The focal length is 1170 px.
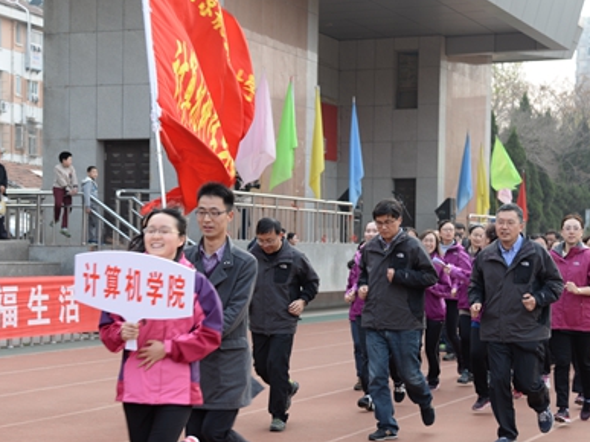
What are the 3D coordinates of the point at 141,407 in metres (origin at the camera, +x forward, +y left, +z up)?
(5.48, 0.73, -0.88)

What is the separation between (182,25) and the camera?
978 cm

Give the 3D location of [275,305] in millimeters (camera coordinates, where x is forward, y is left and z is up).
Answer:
(9726, 166, -706)

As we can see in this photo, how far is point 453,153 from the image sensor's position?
4086 centimetres

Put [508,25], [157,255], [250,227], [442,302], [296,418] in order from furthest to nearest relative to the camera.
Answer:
[508,25] → [250,227] → [442,302] → [296,418] → [157,255]

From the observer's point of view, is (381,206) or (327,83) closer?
(381,206)

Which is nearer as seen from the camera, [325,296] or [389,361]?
[389,361]

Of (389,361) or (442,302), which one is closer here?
(389,361)

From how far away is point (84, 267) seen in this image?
5.32m

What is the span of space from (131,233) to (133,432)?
55.5ft

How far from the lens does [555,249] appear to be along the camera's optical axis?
13.3 m

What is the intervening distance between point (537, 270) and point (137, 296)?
460cm

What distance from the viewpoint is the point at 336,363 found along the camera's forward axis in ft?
51.7

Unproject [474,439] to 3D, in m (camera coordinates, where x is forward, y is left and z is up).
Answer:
(9.48, -1.46, -1.77)

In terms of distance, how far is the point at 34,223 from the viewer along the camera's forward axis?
22.5 meters

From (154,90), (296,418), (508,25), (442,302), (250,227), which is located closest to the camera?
(154,90)

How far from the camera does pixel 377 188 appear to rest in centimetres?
3987

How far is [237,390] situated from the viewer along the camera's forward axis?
20.7 feet

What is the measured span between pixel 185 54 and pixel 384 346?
2.88m

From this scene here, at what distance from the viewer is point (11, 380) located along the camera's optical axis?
13.0 meters

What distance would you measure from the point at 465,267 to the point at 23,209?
12437 millimetres

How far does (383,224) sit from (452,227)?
451cm

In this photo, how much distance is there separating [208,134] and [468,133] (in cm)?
3097
